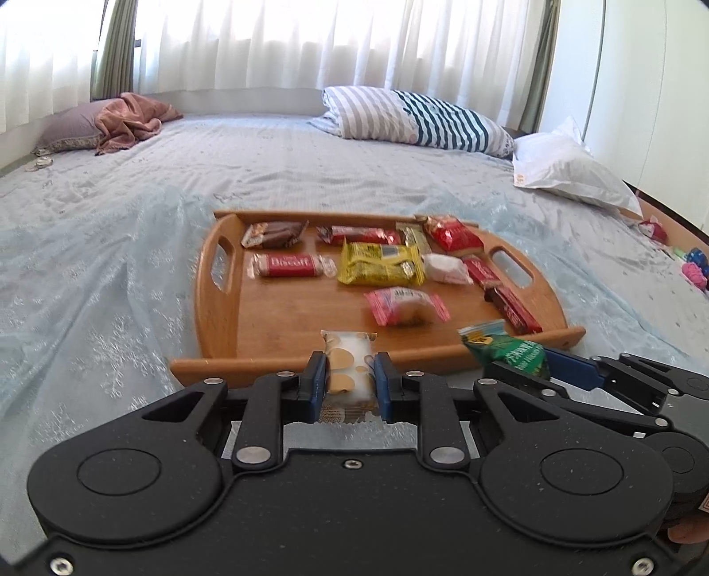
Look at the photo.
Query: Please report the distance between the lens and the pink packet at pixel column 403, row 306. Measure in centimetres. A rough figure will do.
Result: about 27 cm
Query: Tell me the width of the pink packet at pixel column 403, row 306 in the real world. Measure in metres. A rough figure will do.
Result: about 0.03 m
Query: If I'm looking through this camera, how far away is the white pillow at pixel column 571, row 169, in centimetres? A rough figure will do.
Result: about 90 cm
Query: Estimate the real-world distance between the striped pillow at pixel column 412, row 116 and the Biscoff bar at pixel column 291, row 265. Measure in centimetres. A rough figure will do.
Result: about 113 cm
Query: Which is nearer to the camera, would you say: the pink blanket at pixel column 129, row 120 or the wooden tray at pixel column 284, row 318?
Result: the wooden tray
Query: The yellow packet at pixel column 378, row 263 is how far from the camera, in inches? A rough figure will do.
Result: about 13 in
